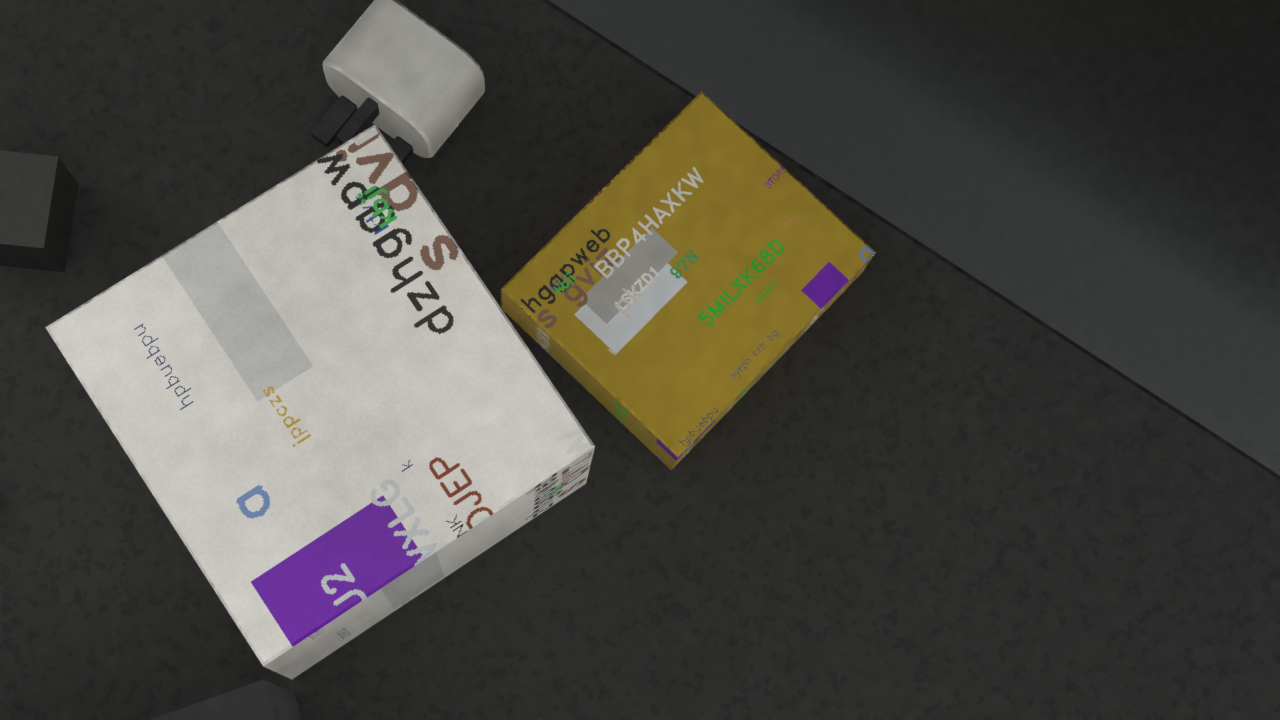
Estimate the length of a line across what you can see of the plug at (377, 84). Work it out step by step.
Physical span ≈ 4.4 cm
Edge pixels: (333, 49), (446, 139)
Apparent span = sqrt((446 - 333)^2 + (139 - 49)^2) = 144 px
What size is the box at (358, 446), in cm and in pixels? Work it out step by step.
Physical span ≈ 12.1 cm
Edge pixels: (214, 223), (443, 578)
Apparent span = sqrt((443 - 214)^2 + (578 - 223)^2) = 422 px
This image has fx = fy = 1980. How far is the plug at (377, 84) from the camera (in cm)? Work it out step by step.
Depth = focal length * physical span / apparent span = 1980 * 4.4 / 144 = 60.5 cm
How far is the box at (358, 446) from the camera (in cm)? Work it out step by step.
Depth = focal length * physical span / apparent span = 1980 * 12.1 / 422 = 56.8 cm
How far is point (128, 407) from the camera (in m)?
0.53
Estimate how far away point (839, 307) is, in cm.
62.7
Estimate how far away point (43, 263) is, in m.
0.60
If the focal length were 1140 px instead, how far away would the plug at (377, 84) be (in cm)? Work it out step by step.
Depth = focal length * physical span / apparent span = 1140 * 4.4 / 144 = 34.8 cm
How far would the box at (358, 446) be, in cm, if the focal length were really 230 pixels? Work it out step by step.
Depth = focal length * physical span / apparent span = 230 * 12.1 / 422 = 6.6 cm
